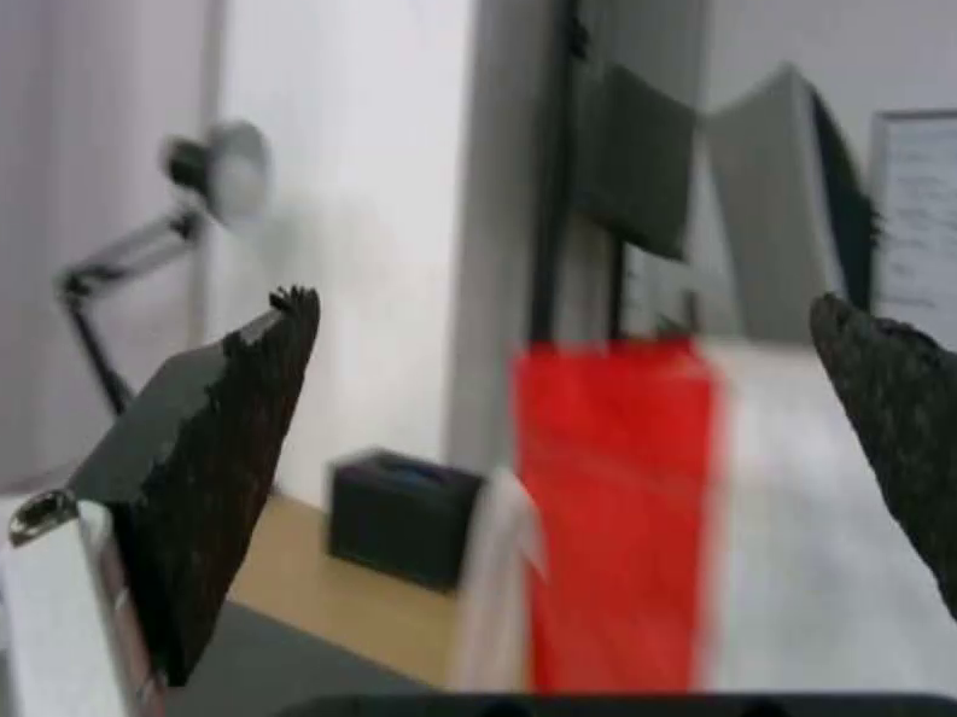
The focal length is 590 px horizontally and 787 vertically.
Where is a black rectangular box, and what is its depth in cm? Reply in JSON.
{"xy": [402, 511], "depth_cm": 77.6}
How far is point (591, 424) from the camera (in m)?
0.191
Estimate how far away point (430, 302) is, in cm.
90.5
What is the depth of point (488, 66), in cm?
93.6
